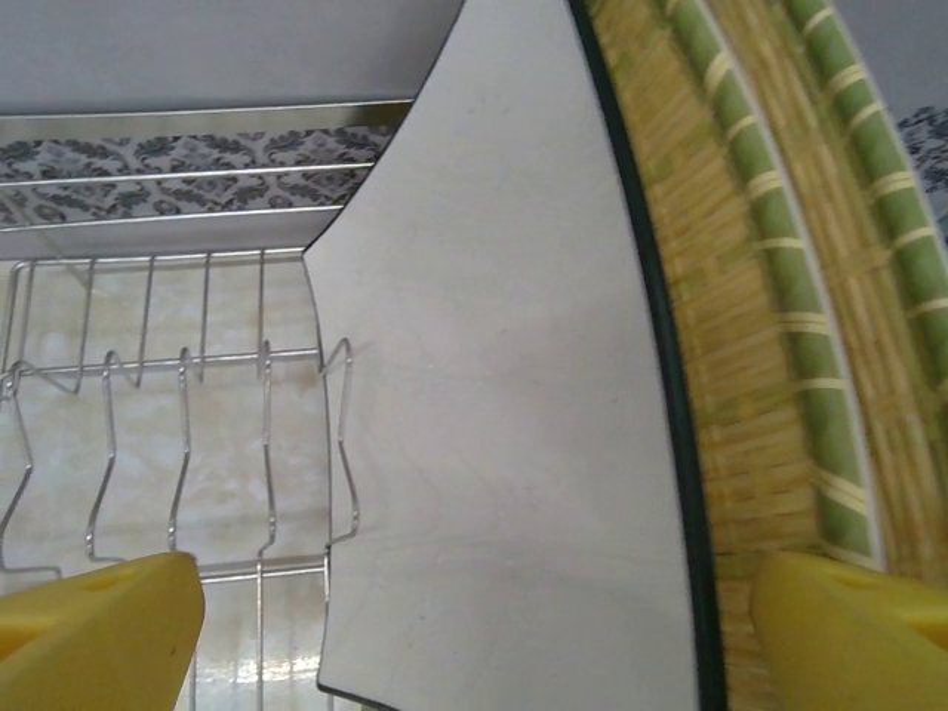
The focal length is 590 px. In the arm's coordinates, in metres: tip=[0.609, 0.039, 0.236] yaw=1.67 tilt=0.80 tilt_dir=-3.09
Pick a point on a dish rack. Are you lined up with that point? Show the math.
Dish rack: at (166, 406)
Going straight down, the gripper lands at: (457, 576)
Offset right in the image ≈ -0.159 m
Offset up in the image ≈ 0.088 m
Image right, in the arm's axes = (cos(yaw), sin(yaw)) = (cos(1.67), sin(1.67)) = (-0.099, 0.995)
Image up, in the arm's axes = (-sin(yaw), cos(yaw)) = (-0.995, -0.099)
Move = offset right · image right + offset up · image up = -0.159 · (-0.099, 0.995) + 0.088 · (-0.995, -0.099) = (-0.072, -0.167) m
Target = tip + move = (0.609, 0.039) + (-0.072, -0.167) = (0.537, -0.128) m
Distance to move = √((-0.072)² + (-0.167)²) = 0.182 m
Lined up (within 0.02 m)? 0.182 ≥ 0.02, so no
